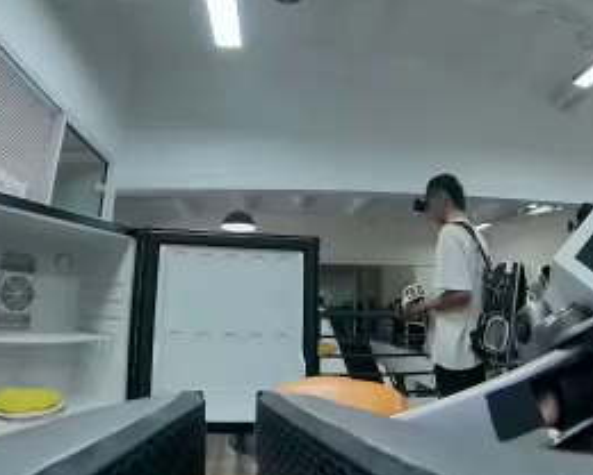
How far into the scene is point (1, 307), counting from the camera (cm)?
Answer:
58.8 centimetres, roughly.
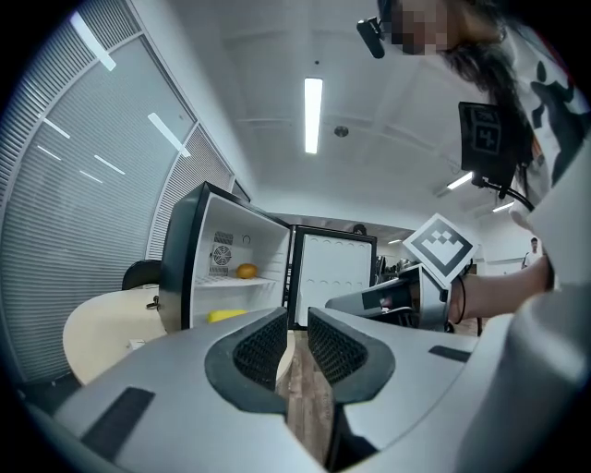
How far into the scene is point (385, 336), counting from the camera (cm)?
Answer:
5.7 centimetres, roughly.
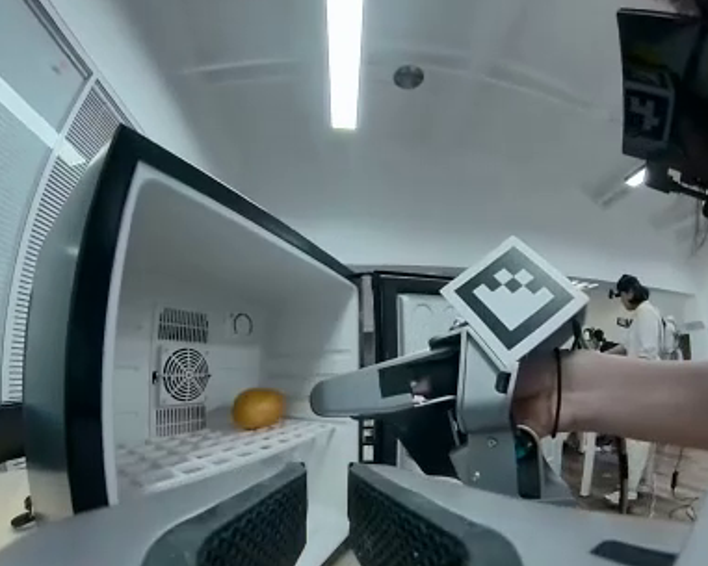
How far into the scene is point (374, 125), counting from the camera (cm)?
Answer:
294.9 centimetres, roughly.
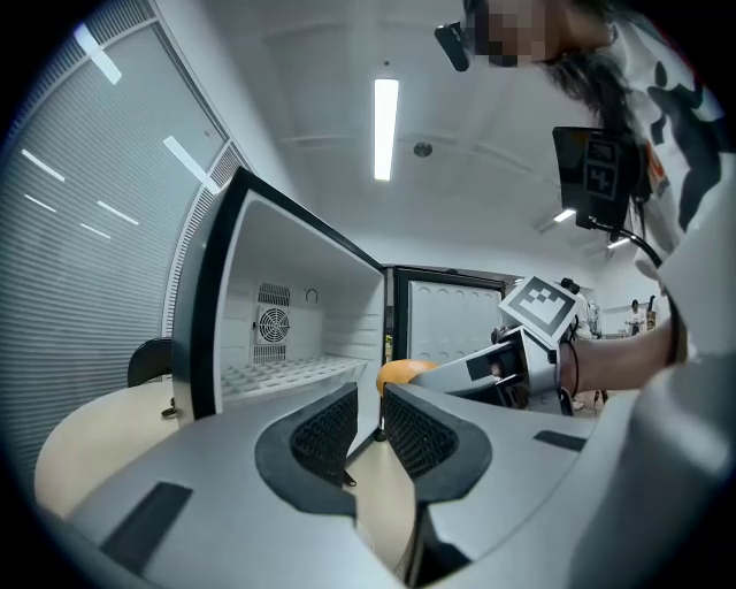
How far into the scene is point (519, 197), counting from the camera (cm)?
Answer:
259.9 centimetres, roughly.
